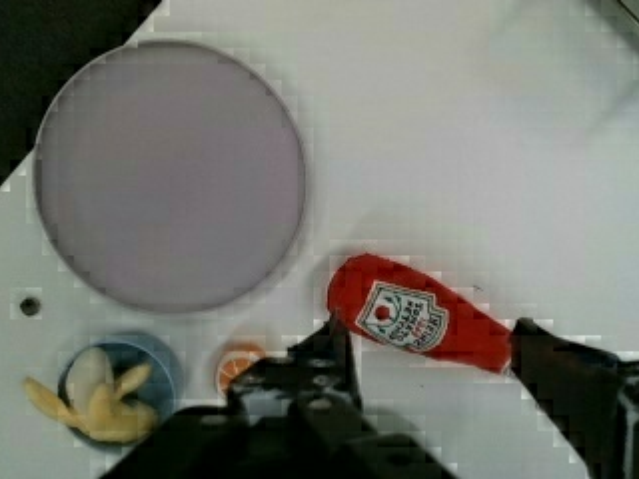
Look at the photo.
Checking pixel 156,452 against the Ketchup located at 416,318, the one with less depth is pixel 156,452.
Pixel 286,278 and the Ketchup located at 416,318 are 13 centimetres apart.
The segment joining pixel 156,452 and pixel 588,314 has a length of 57 centimetres.
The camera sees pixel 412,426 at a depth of 58 centimetres.
